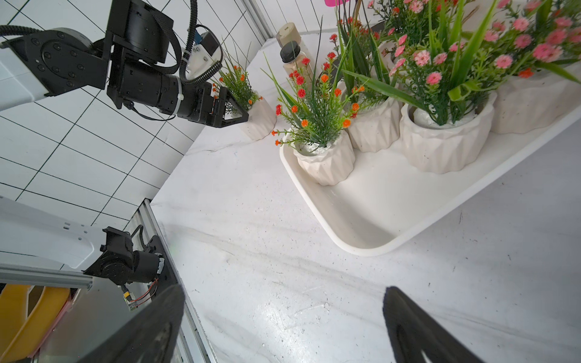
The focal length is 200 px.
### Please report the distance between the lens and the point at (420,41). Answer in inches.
9.9 in

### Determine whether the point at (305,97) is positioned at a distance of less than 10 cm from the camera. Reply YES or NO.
NO

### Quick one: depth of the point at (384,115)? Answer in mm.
284 mm

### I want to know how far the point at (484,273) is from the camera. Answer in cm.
21.9 cm

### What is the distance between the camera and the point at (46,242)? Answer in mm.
334 mm

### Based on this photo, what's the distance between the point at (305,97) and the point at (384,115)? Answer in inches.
4.5 in

